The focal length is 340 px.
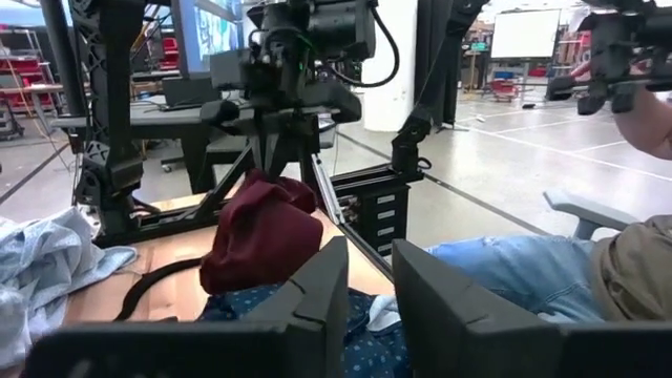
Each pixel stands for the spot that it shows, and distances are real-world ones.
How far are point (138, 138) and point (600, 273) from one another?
1.145m

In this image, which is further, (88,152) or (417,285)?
(88,152)

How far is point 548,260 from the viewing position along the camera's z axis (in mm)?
721

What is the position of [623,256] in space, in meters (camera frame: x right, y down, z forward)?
(0.525, 0.120, 0.621)

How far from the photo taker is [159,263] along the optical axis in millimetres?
530

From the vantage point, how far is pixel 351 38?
36.3 cm

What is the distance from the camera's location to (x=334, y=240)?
0.333 feet

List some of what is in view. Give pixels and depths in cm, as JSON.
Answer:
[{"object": "cloth", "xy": [264, 237], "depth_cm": 34.1}]

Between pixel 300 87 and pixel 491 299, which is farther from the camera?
pixel 300 87

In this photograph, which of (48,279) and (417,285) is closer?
(417,285)

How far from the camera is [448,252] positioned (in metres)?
0.847

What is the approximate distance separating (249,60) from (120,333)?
0.317 metres

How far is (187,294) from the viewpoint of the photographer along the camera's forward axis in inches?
18.18

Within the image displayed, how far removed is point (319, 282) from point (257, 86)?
0.305 meters

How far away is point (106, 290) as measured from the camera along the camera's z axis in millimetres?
471

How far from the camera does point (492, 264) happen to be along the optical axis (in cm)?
77.2

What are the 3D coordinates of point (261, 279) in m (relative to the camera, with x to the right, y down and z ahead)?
(-0.077, 0.088, 0.341)

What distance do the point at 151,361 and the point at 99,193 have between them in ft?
2.014
